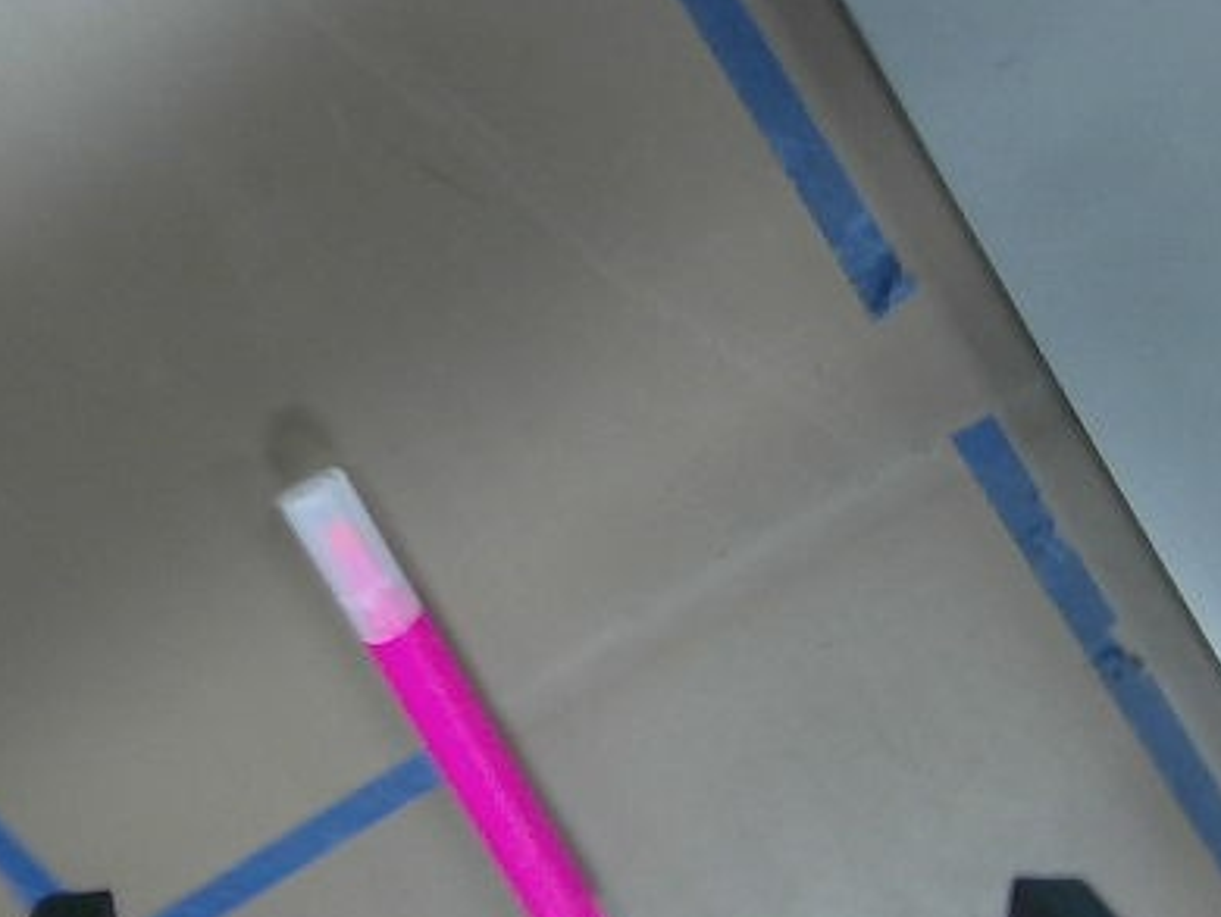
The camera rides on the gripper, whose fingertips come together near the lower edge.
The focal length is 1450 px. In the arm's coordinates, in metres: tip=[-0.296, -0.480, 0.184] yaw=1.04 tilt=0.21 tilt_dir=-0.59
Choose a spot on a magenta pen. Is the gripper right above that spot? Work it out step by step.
Magenta pen: at (324, 511)
Where the gripper would land: (503, 390)
Offset right in the picture ≈ -0.043 m
Offset up in the picture ≈ -0.026 m
Picture right, in the arm's axes = (cos(yaw), sin(yaw)) = (cos(1.04), sin(1.04)) = (0.506, 0.862)
Picture up, in the arm's axes = (-sin(yaw), cos(yaw)) = (-0.862, 0.506)
Move = offset right × picture right + offset up × picture up = -0.043 × (0.506, 0.862) + (-0.026) × (-0.862, 0.506) = (0.001, -0.050) m
New position = tip + move = (-0.296, -0.480) + (0.001, -0.050) = (-0.295, -0.530) m
Distance to move = √(0.001² + (-0.050)²) = 0.050 m
Lined up (within 0.02 m)? 0.050 ≥ 0.02, so no
